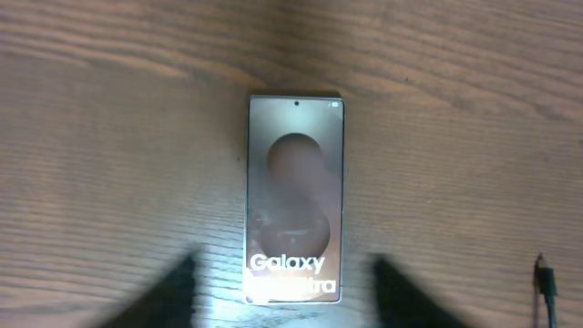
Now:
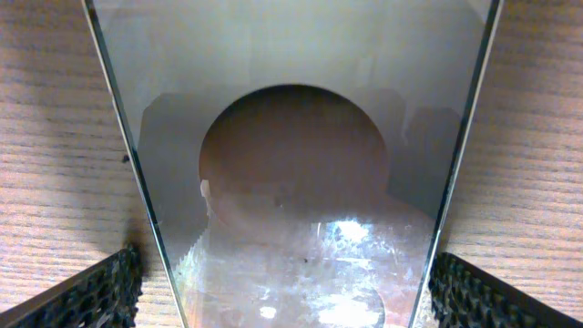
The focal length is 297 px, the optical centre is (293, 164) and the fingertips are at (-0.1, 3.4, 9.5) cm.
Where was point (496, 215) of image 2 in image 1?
[356, 177]
